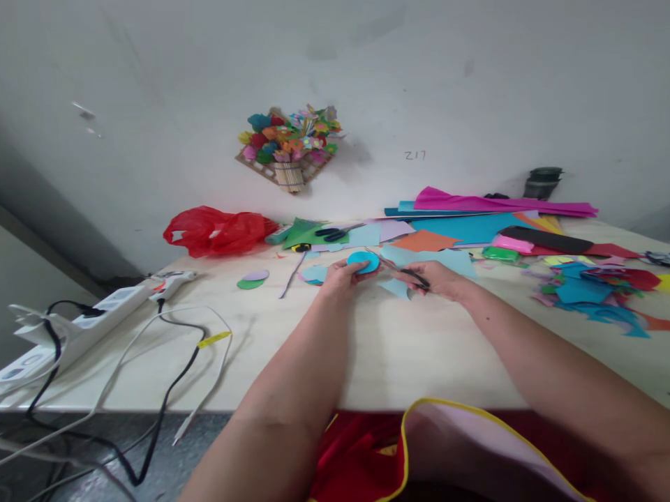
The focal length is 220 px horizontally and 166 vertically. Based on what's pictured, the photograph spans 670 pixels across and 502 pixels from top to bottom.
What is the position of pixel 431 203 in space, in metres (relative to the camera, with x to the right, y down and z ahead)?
(0.332, -0.217, 0.717)

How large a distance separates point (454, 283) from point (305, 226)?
1.928ft

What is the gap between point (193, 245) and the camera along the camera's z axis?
645 millimetres

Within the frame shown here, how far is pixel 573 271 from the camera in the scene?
311 mm

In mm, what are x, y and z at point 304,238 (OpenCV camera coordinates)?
(-91, -53, 688)

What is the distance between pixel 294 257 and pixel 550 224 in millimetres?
707

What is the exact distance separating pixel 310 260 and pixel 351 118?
0.545 metres

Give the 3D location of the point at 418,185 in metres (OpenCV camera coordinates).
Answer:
(0.286, -0.294, 0.714)

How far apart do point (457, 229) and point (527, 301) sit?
1.023ft

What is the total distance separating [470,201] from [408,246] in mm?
327

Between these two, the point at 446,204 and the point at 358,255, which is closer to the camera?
the point at 358,255

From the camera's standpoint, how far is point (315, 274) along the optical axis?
48.3cm

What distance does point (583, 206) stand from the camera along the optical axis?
579 mm

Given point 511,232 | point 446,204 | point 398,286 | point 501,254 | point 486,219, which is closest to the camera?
point 398,286

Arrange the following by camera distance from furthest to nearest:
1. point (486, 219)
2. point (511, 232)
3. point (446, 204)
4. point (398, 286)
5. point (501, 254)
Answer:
point (446, 204) → point (486, 219) → point (511, 232) → point (501, 254) → point (398, 286)

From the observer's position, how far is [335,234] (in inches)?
26.82

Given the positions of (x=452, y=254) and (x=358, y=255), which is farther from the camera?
(x=452, y=254)

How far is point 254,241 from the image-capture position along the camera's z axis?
0.649m

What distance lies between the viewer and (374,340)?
31.1 centimetres

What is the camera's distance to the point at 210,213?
70.6 centimetres

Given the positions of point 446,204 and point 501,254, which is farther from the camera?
point 446,204

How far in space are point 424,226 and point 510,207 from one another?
0.277 meters

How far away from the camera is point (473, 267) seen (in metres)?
0.440
